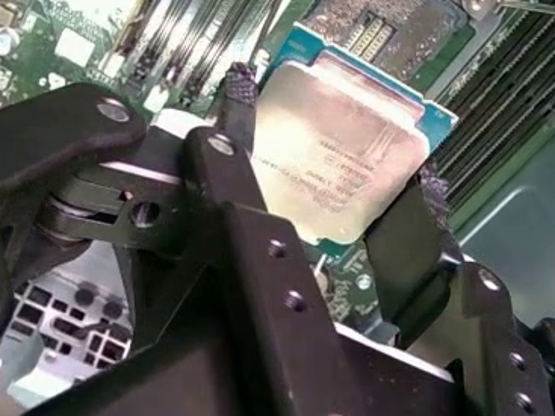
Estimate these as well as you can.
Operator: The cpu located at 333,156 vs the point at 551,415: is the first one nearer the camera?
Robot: no
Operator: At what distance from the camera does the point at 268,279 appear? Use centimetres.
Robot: 7.9 centimetres
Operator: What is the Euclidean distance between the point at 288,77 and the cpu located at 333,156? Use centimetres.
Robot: 2.3 centimetres
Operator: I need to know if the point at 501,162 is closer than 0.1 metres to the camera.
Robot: no
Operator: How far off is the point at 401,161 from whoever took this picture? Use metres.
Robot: 0.144 metres
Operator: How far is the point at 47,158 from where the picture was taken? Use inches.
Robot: 3.4 inches
